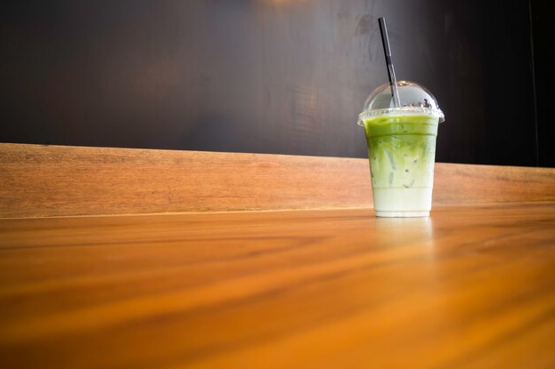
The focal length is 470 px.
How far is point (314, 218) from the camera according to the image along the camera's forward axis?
2.20 feet

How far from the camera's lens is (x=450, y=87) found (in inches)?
98.2

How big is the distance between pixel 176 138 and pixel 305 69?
24.8 inches

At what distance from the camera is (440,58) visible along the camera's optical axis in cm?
244

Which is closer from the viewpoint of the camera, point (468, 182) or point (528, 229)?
point (528, 229)

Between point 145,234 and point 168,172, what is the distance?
2.14 ft

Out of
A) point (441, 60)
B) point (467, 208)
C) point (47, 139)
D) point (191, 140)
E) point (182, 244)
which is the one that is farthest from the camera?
point (441, 60)

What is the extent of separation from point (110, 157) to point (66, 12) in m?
0.60

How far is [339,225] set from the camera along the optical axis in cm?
51

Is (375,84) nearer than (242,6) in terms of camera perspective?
No

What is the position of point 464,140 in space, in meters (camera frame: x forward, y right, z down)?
(2.52, 1.00, -0.23)

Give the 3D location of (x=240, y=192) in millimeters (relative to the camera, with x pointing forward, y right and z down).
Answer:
(1106, -88, 19)

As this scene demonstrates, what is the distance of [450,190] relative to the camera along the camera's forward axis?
149 cm

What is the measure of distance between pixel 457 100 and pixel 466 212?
1.91 metres

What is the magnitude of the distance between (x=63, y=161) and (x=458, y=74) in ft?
7.25

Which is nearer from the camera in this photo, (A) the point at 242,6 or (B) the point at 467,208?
(B) the point at 467,208

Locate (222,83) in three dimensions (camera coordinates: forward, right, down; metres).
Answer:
(1.61, -0.19, -0.35)

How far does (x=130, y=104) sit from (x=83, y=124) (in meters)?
0.16

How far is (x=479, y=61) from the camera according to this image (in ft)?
8.72

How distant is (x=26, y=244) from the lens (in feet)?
1.01

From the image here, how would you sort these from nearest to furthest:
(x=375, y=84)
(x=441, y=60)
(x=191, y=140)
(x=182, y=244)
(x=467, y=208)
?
(x=182, y=244) < (x=467, y=208) < (x=191, y=140) < (x=375, y=84) < (x=441, y=60)

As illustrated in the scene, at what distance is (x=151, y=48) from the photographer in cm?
147

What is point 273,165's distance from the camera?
3.81ft
